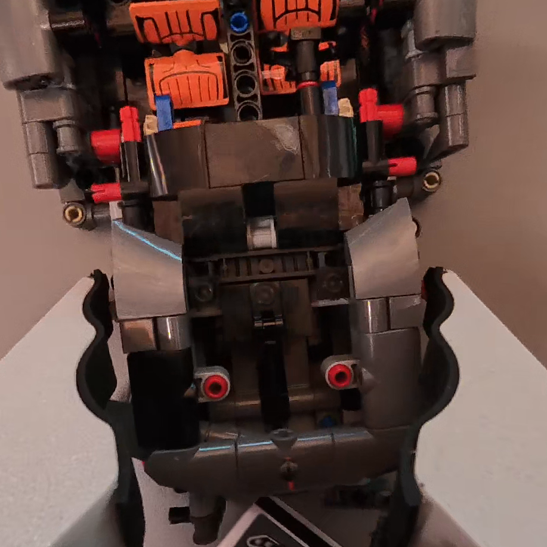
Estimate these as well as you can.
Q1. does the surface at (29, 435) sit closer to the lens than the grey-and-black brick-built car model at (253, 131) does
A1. yep

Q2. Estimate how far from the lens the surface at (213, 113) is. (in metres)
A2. 0.136 m

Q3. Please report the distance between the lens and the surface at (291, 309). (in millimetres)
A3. 124 mm

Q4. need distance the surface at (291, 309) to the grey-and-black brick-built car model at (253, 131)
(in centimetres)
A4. 4.5 cm

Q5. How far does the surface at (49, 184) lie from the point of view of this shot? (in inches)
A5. 5.1 in

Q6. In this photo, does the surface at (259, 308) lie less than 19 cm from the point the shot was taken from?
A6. yep

